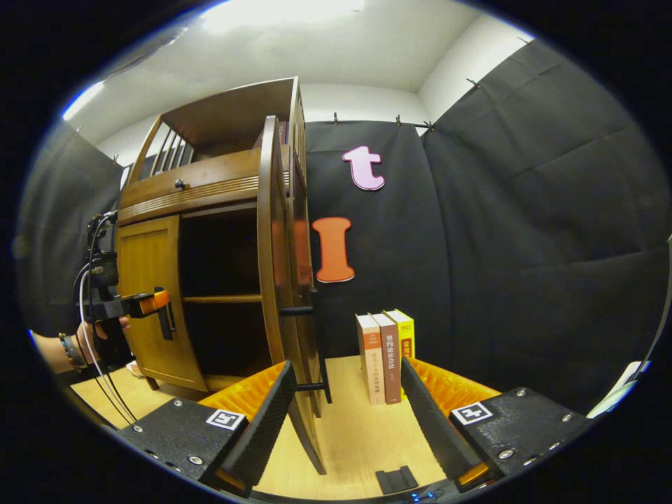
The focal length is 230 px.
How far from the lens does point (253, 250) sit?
830 mm

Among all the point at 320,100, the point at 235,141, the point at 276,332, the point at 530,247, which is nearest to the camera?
the point at 276,332

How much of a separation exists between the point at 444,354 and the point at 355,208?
1.02 metres

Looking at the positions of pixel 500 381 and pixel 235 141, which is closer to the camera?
pixel 500 381

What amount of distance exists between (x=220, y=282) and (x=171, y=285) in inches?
13.70

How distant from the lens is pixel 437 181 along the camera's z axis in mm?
1138

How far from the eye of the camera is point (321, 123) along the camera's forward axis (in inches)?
47.46

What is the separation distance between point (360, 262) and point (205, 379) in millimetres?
876

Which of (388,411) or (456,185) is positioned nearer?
(388,411)

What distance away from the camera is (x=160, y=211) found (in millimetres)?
469

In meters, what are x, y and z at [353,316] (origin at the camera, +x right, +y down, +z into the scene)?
(0.087, 0.361, 1.056)

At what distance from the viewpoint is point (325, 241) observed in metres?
1.09

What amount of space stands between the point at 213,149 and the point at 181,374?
1.15 m

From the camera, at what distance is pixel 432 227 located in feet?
3.62

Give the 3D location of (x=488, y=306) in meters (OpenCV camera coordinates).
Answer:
(0.681, 0.273, 0.810)

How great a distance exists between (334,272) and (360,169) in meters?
0.65

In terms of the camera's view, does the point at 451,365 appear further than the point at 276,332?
Yes

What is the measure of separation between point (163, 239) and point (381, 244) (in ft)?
3.08

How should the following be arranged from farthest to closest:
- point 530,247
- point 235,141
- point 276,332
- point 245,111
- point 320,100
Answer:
1. point 320,100
2. point 235,141
3. point 245,111
4. point 530,247
5. point 276,332

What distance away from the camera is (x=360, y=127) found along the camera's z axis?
121.1 cm

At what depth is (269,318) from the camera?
17.5 centimetres

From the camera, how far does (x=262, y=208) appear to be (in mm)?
183

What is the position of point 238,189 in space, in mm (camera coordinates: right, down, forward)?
(-231, -169, 477)
